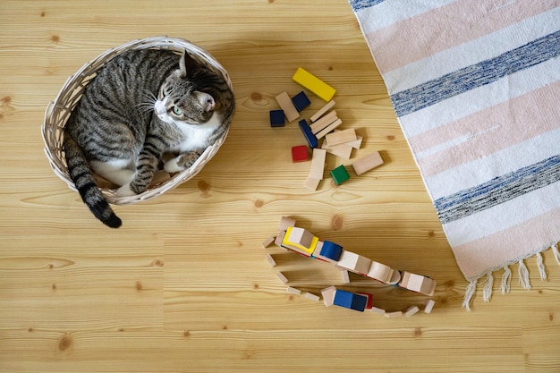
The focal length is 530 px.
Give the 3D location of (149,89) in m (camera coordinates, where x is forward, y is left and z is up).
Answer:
(1.34, 0.33, 0.25)

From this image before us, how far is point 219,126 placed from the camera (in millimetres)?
1335

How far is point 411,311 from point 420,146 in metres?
0.46

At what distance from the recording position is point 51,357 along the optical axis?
1435mm

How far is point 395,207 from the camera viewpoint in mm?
1472

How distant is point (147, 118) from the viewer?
1.37 metres

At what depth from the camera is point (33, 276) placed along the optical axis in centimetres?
146

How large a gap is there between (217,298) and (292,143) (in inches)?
18.8

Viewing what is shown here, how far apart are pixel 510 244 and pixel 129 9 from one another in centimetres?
128

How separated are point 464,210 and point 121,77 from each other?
987mm

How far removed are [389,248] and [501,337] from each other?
0.39 meters

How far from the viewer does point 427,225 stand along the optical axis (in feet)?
4.80

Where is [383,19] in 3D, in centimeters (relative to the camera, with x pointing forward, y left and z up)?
(154, -30, 49)

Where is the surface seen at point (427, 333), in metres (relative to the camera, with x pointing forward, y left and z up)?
(1.44, -0.40, -0.40)

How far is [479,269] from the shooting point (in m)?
1.45

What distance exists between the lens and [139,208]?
1.48 m

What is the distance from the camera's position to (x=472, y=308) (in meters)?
1.45

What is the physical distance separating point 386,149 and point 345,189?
163 mm
